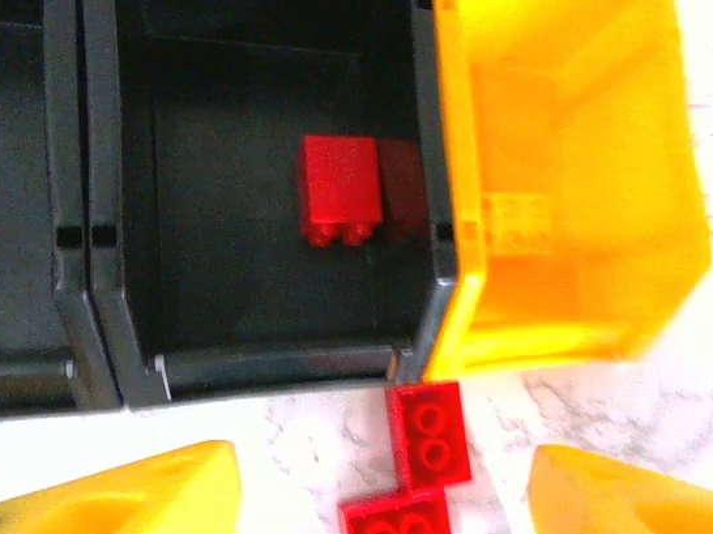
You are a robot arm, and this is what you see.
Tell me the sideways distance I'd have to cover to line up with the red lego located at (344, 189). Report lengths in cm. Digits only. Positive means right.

-1.9

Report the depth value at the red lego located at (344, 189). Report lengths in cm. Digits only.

22.2

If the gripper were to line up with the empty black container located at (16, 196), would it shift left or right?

left

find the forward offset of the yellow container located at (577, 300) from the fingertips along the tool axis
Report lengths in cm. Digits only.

18.6

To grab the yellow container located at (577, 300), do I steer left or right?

right

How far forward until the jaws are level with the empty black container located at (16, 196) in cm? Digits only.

14.2

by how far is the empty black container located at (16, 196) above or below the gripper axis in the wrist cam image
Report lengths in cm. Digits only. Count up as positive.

0.9

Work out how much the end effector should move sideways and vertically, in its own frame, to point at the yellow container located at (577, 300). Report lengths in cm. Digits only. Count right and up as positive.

[10.7, -6.4]

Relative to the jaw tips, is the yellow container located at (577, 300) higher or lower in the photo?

higher

